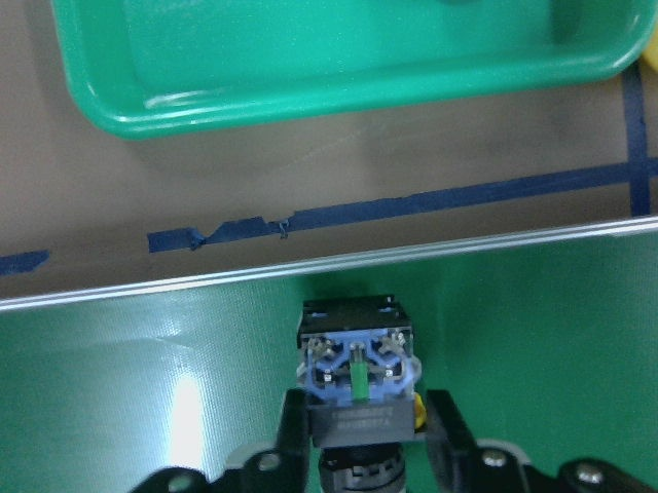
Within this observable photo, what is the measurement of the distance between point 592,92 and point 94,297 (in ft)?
0.794

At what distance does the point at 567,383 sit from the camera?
18.4 cm

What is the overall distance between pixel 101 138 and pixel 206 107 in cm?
6.5

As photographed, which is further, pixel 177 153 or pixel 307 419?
pixel 177 153

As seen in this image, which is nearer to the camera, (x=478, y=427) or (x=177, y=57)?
(x=478, y=427)

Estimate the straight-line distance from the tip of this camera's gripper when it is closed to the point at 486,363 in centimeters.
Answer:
5.4

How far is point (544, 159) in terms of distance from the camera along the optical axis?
23.8 centimetres

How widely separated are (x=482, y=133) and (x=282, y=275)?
0.129 meters

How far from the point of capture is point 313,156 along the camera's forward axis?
0.237 metres

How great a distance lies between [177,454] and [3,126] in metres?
0.178

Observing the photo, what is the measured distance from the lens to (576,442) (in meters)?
0.187

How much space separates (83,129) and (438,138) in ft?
0.570

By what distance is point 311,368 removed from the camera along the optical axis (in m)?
0.153

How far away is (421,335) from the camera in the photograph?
181 mm

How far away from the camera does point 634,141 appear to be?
0.237m

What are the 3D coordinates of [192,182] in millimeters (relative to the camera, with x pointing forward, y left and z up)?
(238, 69, 32)

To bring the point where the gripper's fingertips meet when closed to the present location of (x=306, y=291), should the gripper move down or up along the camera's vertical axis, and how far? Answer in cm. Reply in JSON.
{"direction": "up", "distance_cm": 4.1}

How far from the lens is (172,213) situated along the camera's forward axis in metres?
0.240

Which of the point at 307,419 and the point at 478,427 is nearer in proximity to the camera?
the point at 307,419

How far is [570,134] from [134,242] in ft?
0.736

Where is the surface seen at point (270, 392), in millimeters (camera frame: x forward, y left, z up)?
(184, 23, -56)

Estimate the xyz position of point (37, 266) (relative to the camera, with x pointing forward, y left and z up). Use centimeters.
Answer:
(24.3, 15.0, -1.0)

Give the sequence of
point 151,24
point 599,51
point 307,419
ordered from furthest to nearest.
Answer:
point 151,24, point 599,51, point 307,419

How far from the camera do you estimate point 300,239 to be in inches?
9.56

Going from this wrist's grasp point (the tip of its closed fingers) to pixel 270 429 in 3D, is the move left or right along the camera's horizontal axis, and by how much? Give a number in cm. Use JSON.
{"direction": "left", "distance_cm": 3.5}

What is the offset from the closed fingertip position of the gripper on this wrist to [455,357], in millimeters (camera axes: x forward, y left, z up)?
(22, -36, 15)

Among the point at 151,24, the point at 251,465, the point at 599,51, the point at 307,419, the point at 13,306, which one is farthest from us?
the point at 151,24
